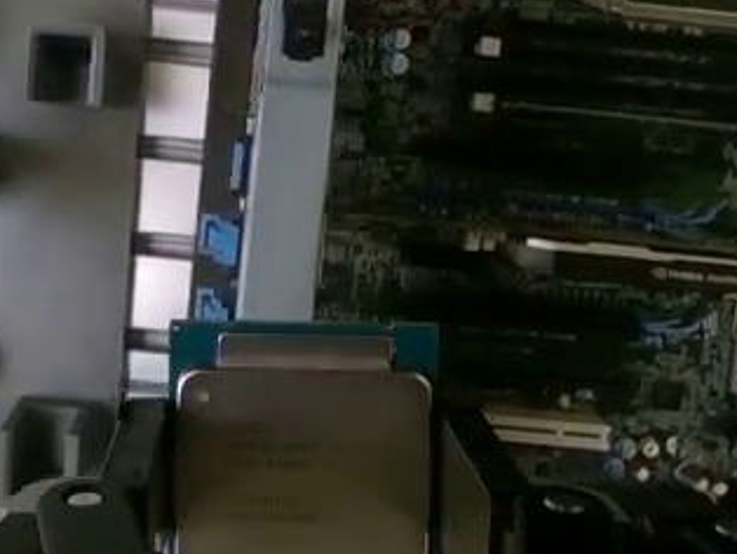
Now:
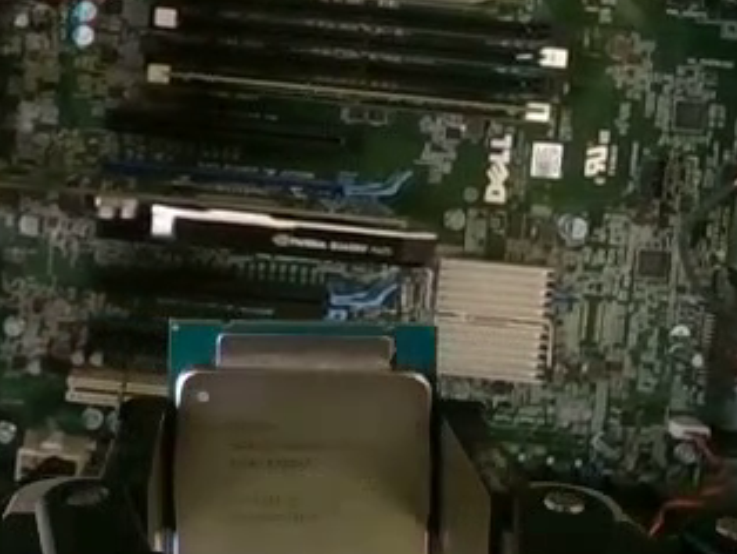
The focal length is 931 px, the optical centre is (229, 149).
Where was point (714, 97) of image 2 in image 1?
out of view
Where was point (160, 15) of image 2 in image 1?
[485, 44]
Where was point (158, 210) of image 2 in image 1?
[534, 243]
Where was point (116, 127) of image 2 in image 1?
[422, 155]
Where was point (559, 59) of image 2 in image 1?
out of view
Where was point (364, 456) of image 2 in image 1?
moved
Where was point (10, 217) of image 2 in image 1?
hidden
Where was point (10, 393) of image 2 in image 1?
hidden
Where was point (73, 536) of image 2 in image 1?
on the gripper
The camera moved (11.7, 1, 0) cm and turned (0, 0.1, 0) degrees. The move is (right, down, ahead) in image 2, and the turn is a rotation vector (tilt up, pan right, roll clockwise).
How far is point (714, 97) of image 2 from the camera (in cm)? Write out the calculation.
Same point in image 1: out of view, so can't triangulate
Depth by eye: about 35.6 cm
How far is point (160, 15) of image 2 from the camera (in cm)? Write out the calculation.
Same point in image 1: (485, 44)
Lens distortion: small
Corrected for the turn = (485, 44) rotated by (0, -0.1, 0) degrees = (483, 44)
Disparity in x = 483 - 160 = 323 px
Pixels from centre = 483 - 229 = 254 px
Depth = (focal length * move right - pixels from centre * move ahead) / disparity = (931 * 11.7 - 254 * 0) / 323 = (10892.7 - 0) / 323 = 10892.7 / 323 = 33.7 cm
